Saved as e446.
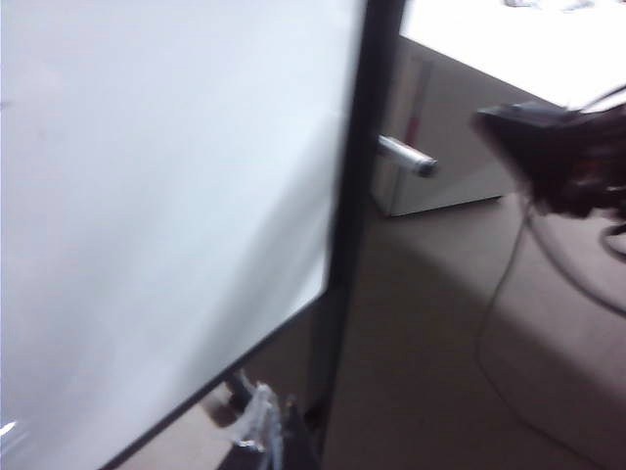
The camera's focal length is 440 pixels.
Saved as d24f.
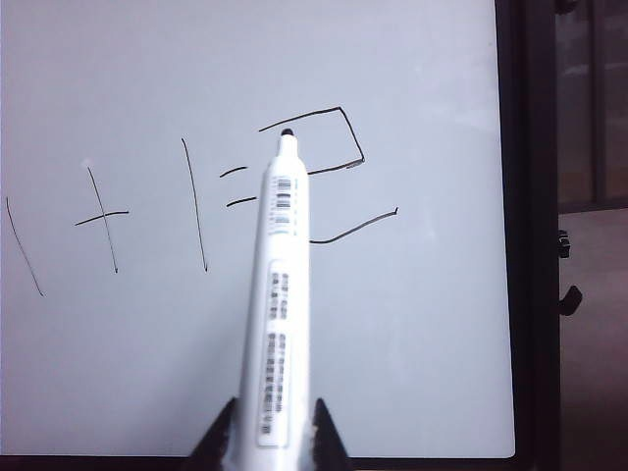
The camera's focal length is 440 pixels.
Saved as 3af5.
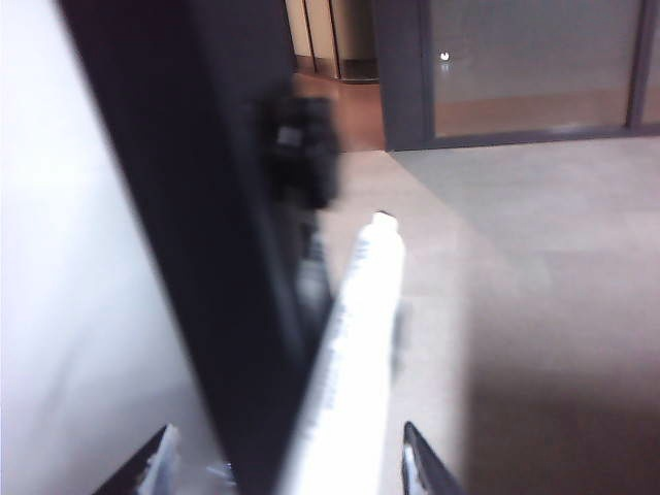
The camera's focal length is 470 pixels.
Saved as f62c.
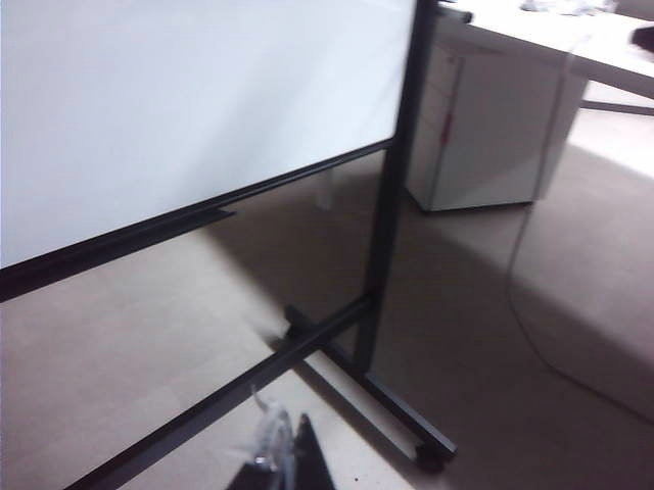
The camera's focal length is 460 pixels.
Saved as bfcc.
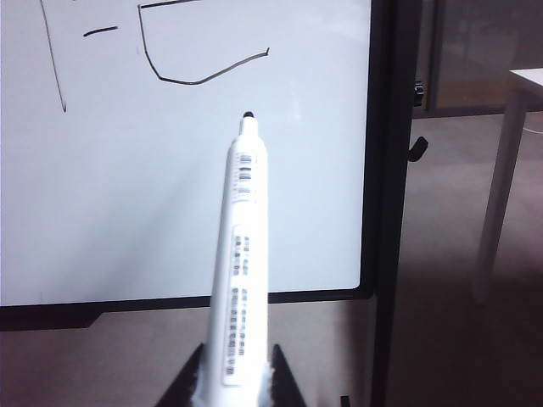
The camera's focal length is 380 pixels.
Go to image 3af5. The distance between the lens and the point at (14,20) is 0.102m.
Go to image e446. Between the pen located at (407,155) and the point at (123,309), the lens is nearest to the point at (123,309).
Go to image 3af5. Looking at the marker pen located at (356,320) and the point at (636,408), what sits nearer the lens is the marker pen located at (356,320).
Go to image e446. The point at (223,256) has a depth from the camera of 0.325m.
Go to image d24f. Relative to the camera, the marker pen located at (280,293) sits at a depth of 0.105m.
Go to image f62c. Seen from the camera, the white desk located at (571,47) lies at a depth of 0.942m.
